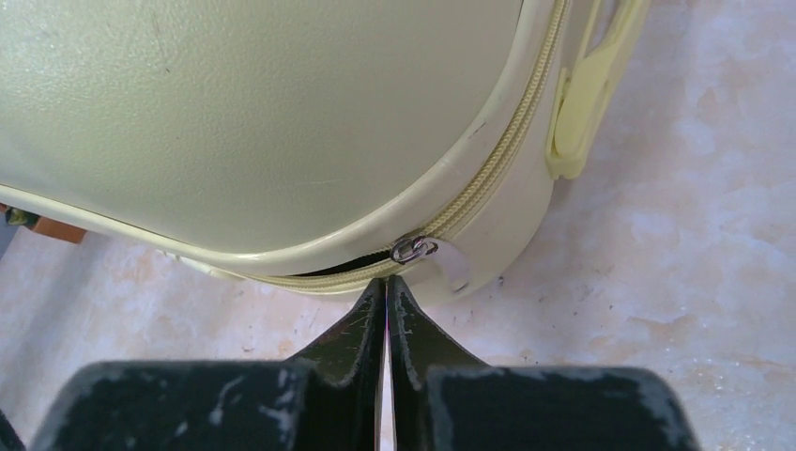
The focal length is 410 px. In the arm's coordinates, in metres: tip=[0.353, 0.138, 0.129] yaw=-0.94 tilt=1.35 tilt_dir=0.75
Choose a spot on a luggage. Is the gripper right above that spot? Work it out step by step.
Luggage: pixel (327, 145)
Going straight down, the gripper lands at: (387, 284)
Offset right in the image ≈ 0.015 m, ignoring height (the point only appears left of the landing spot because of the viewpoint)
Offset up in the image ≈ 0.016 m
Image right, in the arm's axes = (cos(yaw), sin(yaw)) = (cos(-0.94), sin(-0.94)) = (0.590, -0.808)
Image up, in the arm's axes = (-sin(yaw), cos(yaw)) = (0.808, 0.590)
Move = offset right × image right + offset up × image up = 0.015 × (0.590, -0.808) + 0.016 × (0.808, 0.590) = (0.022, -0.003) m
New position = tip + move = (0.353, 0.138) + (0.022, -0.003) = (0.375, 0.135) m
Distance to move = √(0.022² + (-0.003)²) = 0.022 m
Lined up (within 0.02 m)? 0.022 ≥ 0.02, so no
